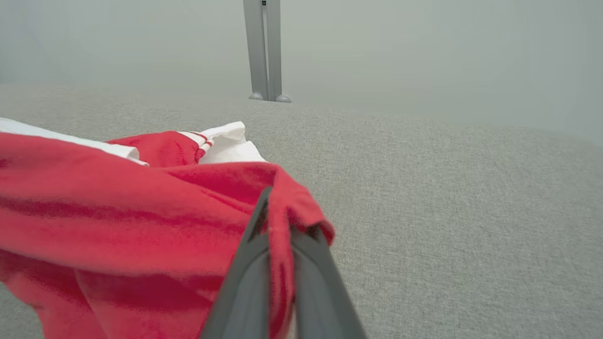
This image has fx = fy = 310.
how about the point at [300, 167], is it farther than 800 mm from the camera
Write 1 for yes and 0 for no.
0

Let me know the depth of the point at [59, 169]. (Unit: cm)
Roughly 13.3 cm.

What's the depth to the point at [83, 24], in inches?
The camera is 29.5 in from the point at [83, 24].

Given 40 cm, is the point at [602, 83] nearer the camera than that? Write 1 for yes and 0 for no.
0

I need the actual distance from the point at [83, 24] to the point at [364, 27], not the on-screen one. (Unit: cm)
Approximately 70.8 cm.

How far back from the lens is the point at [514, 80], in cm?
Around 63.9 cm.

